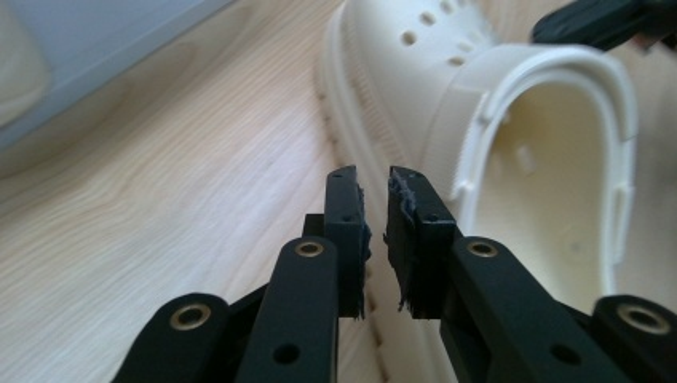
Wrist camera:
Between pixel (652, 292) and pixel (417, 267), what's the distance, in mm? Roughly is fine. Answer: About 240 mm, straight-line.
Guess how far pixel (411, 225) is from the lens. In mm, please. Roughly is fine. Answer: 82 mm, roughly.
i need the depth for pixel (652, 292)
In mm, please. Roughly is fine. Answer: I'd say 224 mm.
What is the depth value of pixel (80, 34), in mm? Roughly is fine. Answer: It's about 170 mm away.
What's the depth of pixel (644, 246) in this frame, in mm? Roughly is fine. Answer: I'd say 240 mm.
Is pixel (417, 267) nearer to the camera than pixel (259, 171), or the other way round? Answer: Pixel (417, 267), I think.
